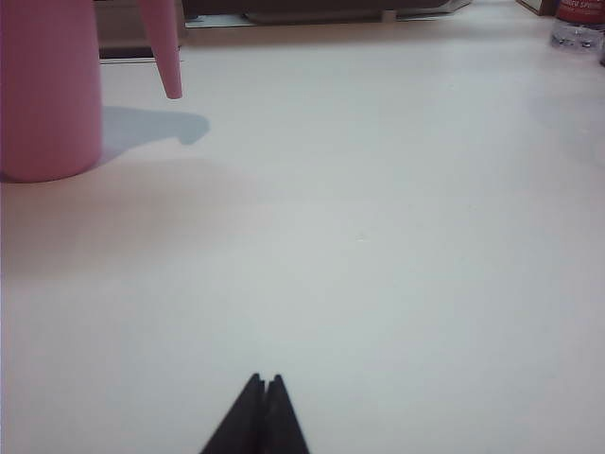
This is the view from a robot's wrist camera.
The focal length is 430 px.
[request] how far away is the surface at (354,80) from the camera in this shot
I need it in millimetres.
[reply] Estimated at 534 millimetres.
[request] Is the camera closer to the surface at (339,254) than to the surface at (315,44)? (yes/no)
[reply] Yes
[request] Looking at this photo, what's the depth of the surface at (366,49) in millimetres?
[reply] About 626 millimetres from the camera.
[request] What is the distance between the camera and the surface at (415,40) in millimetres?
[reply] Roughly 654 millimetres from the viewpoint.
[request] From the surface at (295,61), how far is the surface at (339,254) in millimetres?
[reply] That's roughly 388 millimetres.
